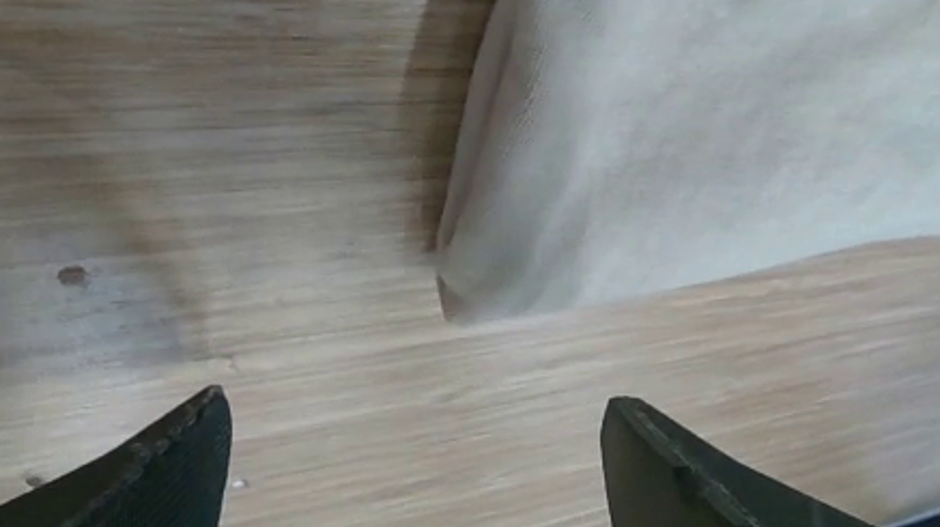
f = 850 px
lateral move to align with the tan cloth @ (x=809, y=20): 0.065 meters right.
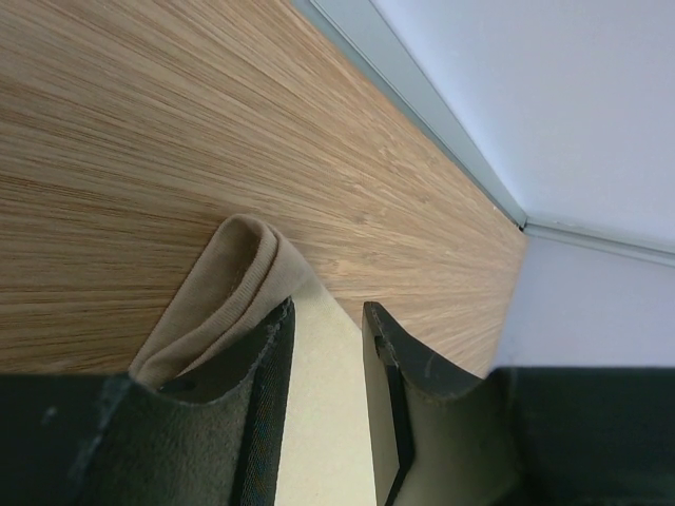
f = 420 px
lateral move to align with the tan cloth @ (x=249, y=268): 0.023 meters left.
